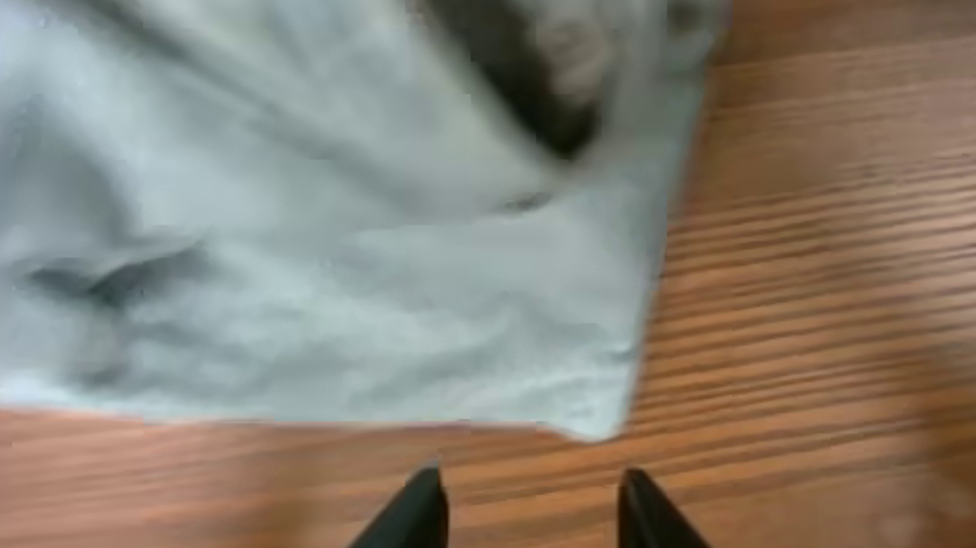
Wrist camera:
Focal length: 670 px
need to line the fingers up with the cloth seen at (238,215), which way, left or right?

left

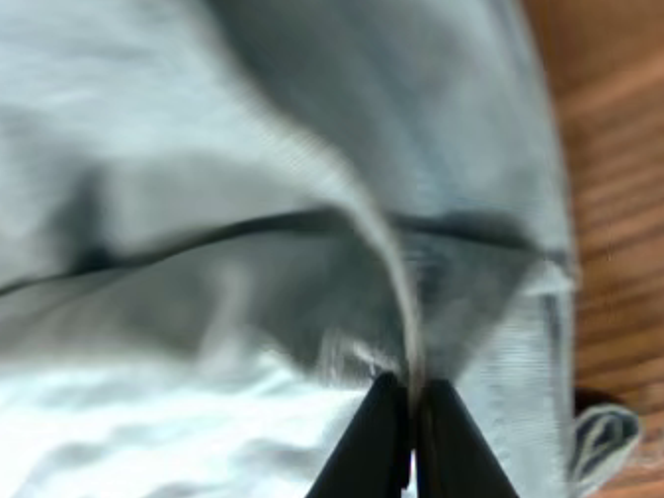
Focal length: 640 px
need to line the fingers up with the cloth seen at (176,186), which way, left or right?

left

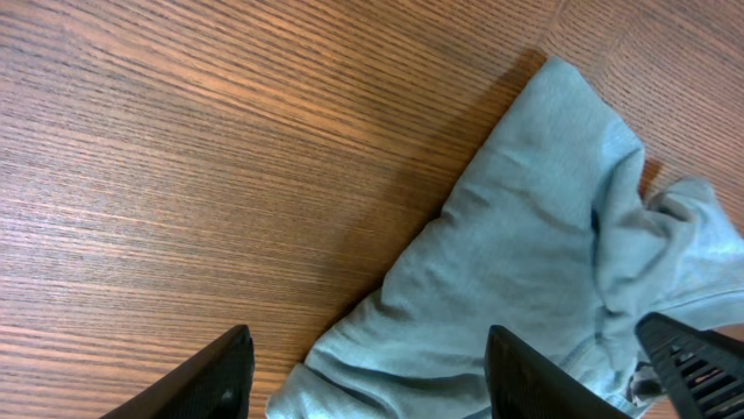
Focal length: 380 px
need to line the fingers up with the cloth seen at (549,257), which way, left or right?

right

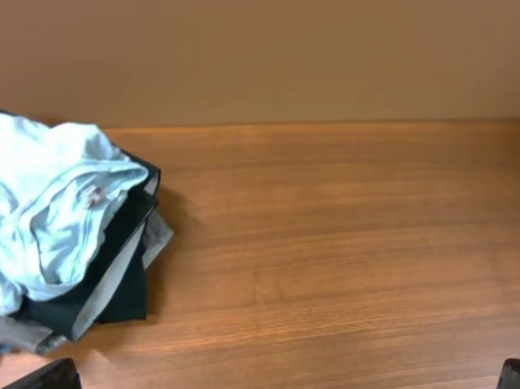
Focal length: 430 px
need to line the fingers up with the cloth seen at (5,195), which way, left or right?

left

